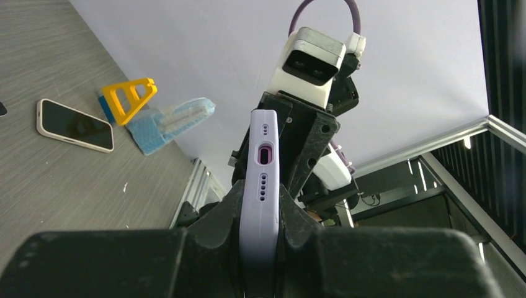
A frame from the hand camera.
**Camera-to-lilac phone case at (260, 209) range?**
roughly 9.0 cm

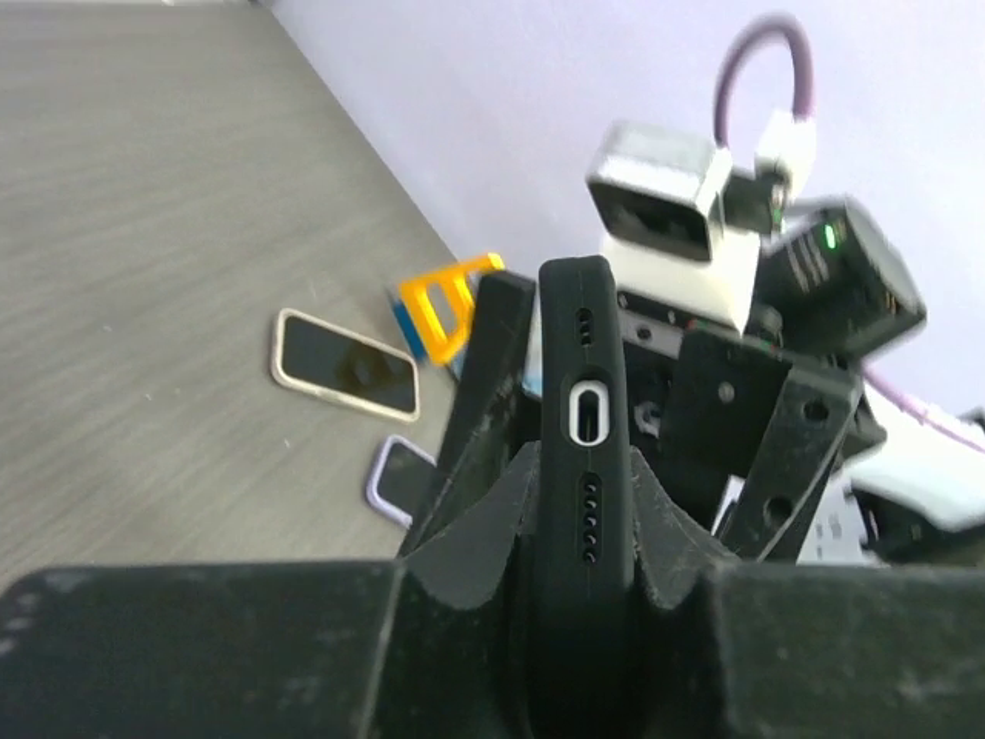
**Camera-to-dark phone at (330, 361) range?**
roughly 61.6 cm

